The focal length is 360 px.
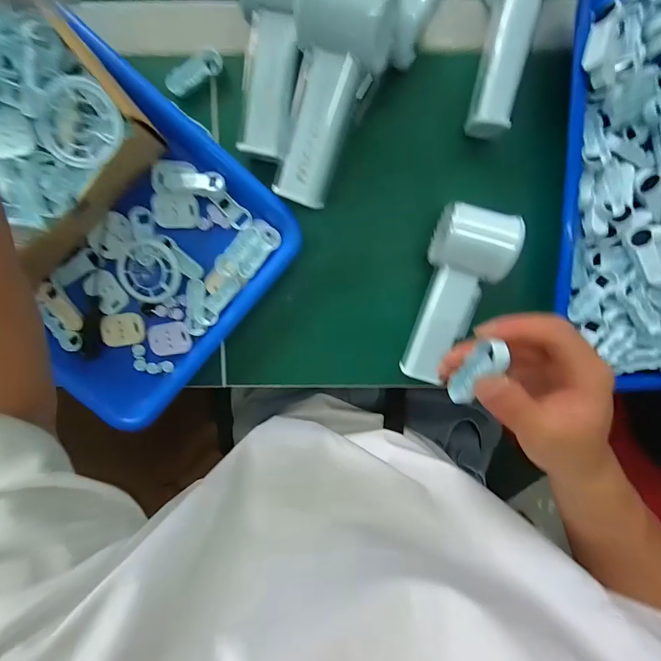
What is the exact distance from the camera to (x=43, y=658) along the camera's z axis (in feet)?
0.449

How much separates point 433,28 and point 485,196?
0.180 meters

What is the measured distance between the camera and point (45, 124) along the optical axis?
25.0 centimetres

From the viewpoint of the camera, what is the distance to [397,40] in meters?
0.266

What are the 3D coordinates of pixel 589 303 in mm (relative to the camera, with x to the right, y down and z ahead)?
(228, -24, 315)

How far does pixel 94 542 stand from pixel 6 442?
76mm

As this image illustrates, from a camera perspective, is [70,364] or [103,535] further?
[70,364]

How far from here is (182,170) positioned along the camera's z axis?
0.315m

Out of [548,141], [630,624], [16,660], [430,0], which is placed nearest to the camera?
[16,660]

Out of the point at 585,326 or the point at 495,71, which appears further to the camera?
the point at 585,326

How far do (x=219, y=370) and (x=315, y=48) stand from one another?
273mm

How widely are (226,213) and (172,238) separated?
5.6cm

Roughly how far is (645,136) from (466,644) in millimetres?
393

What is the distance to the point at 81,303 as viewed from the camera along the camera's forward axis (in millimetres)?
330

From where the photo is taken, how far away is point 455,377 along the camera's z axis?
0.732 ft

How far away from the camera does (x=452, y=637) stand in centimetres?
18.8

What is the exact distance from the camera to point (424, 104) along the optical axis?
0.324m

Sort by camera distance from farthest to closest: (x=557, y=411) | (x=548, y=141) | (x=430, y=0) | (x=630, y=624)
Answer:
(x=548, y=141)
(x=430, y=0)
(x=630, y=624)
(x=557, y=411)

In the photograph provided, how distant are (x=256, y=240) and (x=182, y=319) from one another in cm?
10.1

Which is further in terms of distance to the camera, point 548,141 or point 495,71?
point 548,141

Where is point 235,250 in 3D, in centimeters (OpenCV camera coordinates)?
(-8.4, -7.1, 31.7)

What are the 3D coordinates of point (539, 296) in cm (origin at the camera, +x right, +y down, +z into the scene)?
(20.6, -3.4, 35.3)

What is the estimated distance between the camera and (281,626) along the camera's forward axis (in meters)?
0.178
